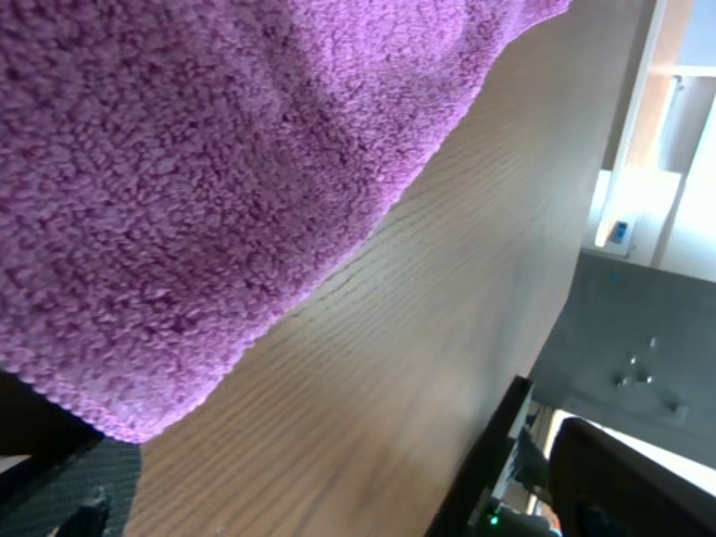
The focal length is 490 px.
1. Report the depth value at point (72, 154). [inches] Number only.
2.8
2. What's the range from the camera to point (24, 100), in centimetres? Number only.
6.4
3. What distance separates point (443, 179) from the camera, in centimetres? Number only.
20.9
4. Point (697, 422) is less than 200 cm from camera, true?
no
